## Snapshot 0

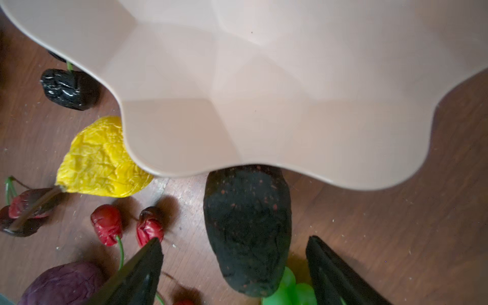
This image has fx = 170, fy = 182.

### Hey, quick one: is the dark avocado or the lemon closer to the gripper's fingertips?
The dark avocado.

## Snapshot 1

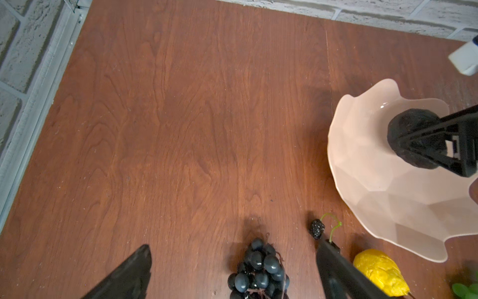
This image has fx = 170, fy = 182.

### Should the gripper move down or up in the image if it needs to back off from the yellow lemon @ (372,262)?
Up.

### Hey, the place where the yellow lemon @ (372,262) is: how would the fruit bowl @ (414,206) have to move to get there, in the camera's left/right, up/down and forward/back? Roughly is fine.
4 inches to the left, 3 inches down, 1 inch back.

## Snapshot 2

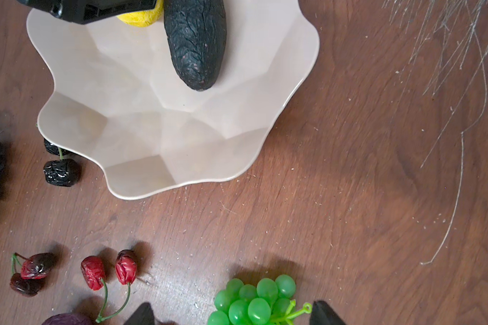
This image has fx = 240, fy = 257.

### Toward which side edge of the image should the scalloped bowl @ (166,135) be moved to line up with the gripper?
Right.

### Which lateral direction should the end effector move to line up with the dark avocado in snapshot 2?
Left.

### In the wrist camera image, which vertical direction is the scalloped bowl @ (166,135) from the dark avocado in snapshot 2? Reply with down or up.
Down.

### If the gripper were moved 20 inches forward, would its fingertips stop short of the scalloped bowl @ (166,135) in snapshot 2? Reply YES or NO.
NO.

